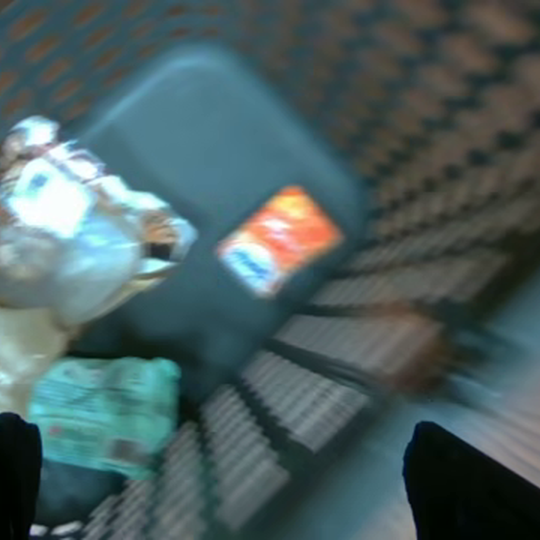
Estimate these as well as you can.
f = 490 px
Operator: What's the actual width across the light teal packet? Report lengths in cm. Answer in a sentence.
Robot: The width across the light teal packet works out to 7.1 centimetres.
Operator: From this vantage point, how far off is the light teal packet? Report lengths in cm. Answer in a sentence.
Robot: The light teal packet lies at roughly 32.6 centimetres from the camera.
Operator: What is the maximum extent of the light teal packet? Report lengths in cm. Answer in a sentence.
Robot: End to end, the light teal packet spans about 10.3 centimetres.
